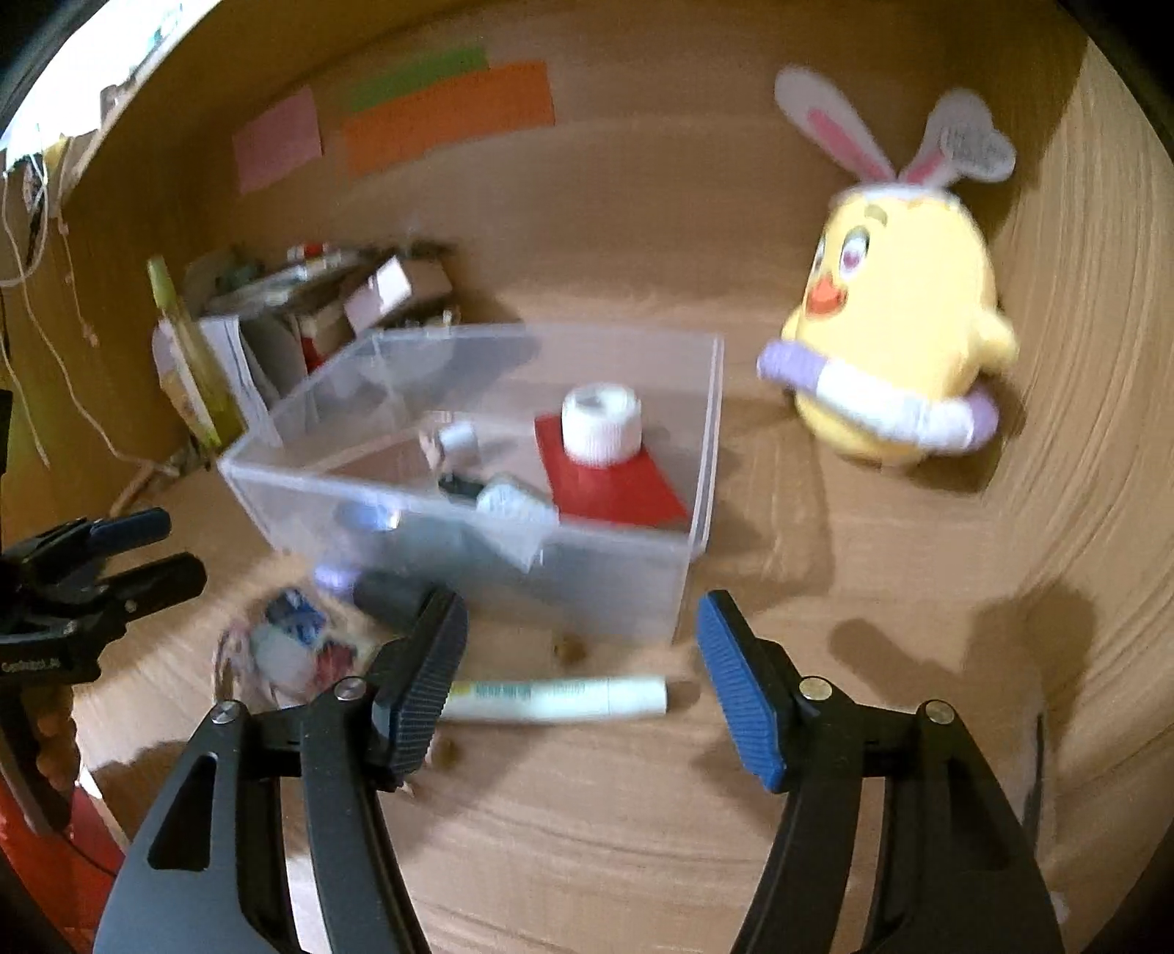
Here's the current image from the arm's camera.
Set the gripper width for the white cap: how wide is it? (in mm) Leave out the unit.
=> 40
Which one's further back, the pale green tube or the white cap?
=> white cap
Calculate the distance from the pale green tube at pixel (557, 699) to the wooden desk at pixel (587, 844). (in mm) Leave out the unit.
=> 59
